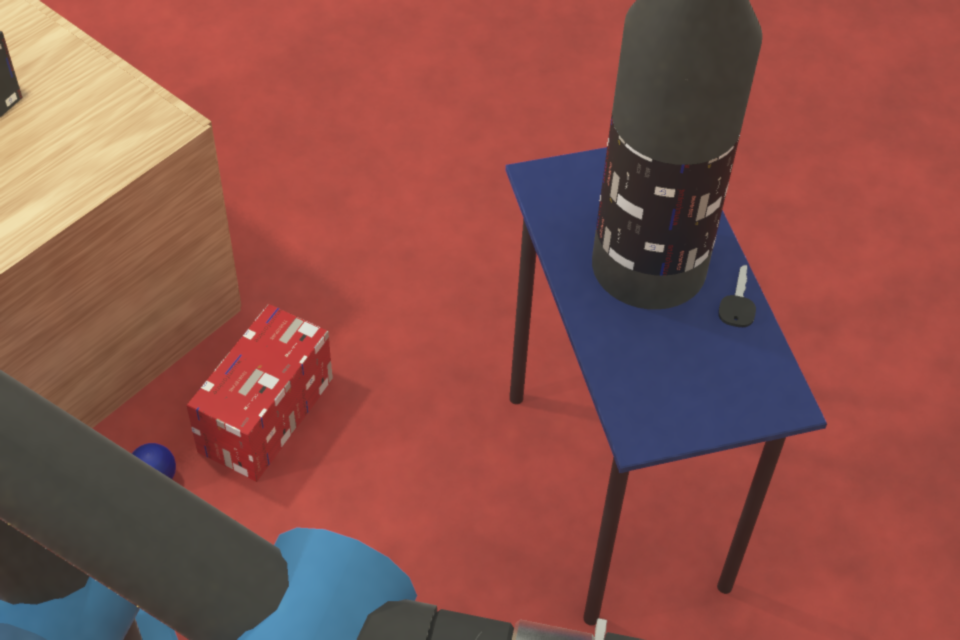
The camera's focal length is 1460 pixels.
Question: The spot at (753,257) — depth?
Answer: 1.51 meters

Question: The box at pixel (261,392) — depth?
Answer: 1.29 meters

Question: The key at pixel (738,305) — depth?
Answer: 1.08 meters

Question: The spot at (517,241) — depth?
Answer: 1.51 meters

